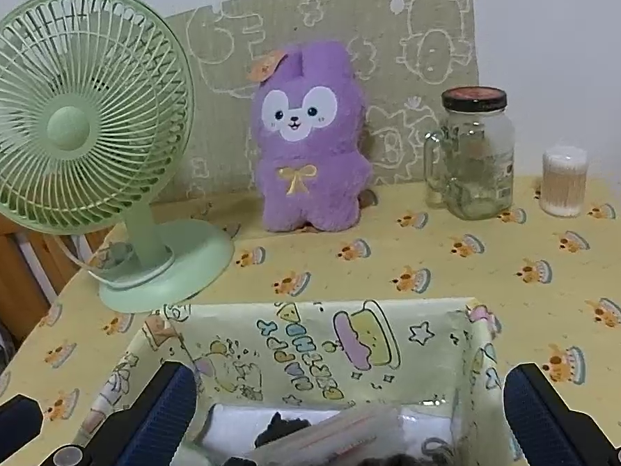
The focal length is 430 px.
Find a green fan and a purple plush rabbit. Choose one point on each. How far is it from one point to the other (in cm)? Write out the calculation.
Green fan: at (75, 106), depth ~ 26.5 cm
Purple plush rabbit: at (308, 109), depth ~ 45.7 cm
Offset in the image plane ~ 16.9 cm
Depth offset = 45.7 - 26.5 = 19.2 cm
Straight-line distance = sqrt(offset in the image plane**2 + depth offset**2) = sqrt(16.9**2 + 19.2**2) = 25.6 cm
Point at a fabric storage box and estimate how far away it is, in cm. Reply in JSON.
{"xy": [420, 354], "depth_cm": 23.4}
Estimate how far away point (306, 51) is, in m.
0.476
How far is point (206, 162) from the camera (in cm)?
58.7
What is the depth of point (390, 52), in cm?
49.4
